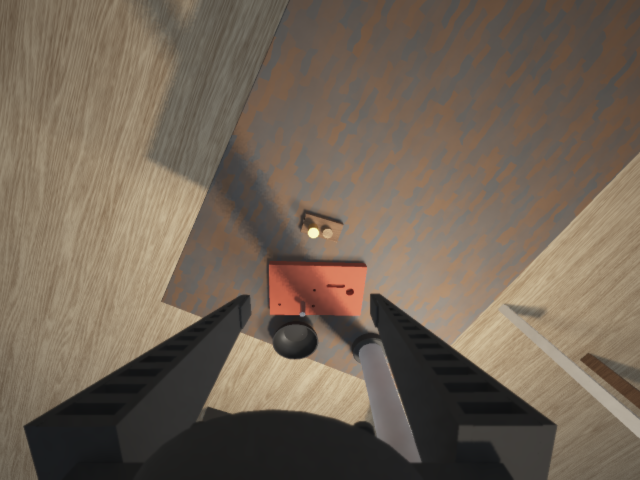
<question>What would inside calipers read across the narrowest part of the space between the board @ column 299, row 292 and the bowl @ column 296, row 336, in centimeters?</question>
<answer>1.5</answer>
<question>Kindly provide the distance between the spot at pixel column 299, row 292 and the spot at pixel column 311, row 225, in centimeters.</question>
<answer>16.1</answer>
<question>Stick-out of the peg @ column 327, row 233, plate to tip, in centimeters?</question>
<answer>1.2</answer>
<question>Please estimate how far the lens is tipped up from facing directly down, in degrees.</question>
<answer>23</answer>
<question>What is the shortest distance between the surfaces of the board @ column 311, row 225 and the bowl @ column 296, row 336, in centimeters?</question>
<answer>20.7</answer>
